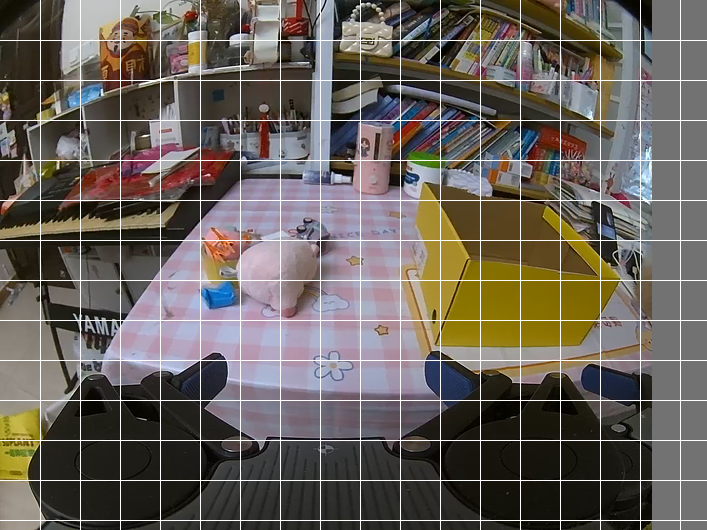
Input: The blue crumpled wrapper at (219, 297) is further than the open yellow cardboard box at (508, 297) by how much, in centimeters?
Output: 8 cm.
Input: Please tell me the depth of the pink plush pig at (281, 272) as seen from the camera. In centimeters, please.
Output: 32 cm.
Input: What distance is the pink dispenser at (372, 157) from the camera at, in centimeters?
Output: 62 cm.
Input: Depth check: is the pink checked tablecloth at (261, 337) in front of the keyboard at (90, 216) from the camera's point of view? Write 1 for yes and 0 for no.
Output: 1
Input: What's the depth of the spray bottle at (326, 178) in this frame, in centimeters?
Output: 70 cm.
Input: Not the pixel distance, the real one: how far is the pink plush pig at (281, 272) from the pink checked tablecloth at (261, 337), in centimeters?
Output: 7 cm.
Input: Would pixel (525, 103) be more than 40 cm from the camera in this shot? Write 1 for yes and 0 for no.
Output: 1
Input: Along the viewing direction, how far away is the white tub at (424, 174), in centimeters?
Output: 63 cm.
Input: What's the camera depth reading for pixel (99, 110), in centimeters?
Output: 70 cm.
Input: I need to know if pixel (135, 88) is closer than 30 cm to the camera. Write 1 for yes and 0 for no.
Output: 0
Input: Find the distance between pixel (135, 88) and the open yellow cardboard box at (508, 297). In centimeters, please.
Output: 101 cm.
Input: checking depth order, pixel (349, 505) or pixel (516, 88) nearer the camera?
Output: Pixel (349, 505).
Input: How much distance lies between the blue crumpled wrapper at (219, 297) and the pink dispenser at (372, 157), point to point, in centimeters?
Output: 46 cm.
